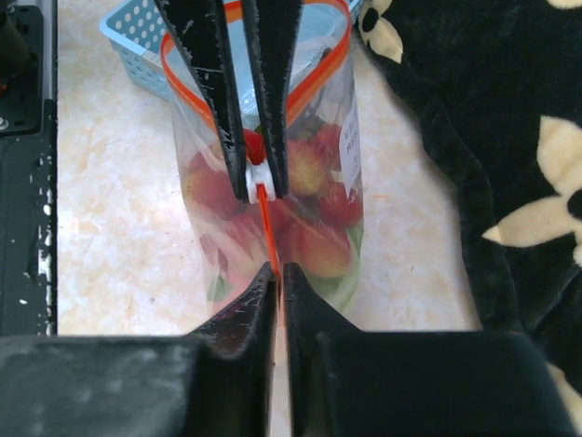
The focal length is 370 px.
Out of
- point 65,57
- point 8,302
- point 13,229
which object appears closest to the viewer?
point 8,302

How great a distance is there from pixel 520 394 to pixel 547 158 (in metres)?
0.355

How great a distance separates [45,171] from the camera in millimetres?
391

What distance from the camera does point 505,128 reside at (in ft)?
1.136

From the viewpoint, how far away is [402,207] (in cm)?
43.2

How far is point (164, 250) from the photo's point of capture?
1.232 ft

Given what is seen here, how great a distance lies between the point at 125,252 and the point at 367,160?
0.295 meters

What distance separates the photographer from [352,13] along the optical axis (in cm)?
46.1

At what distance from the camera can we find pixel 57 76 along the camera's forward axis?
0.446 m

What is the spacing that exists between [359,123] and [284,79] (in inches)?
15.17

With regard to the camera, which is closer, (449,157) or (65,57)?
(449,157)

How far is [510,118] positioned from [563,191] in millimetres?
84

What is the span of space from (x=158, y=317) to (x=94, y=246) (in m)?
0.100

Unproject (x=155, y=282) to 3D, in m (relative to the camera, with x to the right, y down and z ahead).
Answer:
(-0.135, 0.064, 0.361)

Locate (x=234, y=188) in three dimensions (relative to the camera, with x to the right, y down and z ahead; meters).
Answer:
(-0.021, -0.011, 0.134)

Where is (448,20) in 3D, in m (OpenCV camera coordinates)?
(0.173, -0.217, 0.398)

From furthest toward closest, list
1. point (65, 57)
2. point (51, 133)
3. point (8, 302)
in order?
1. point (65, 57)
2. point (51, 133)
3. point (8, 302)

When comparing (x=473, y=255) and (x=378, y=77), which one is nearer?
(x=473, y=255)

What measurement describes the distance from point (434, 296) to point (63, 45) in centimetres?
54.7

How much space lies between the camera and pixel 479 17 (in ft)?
1.218

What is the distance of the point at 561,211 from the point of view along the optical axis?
0.997 ft

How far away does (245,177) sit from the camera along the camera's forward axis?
0.430 feet

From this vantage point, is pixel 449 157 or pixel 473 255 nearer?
pixel 473 255
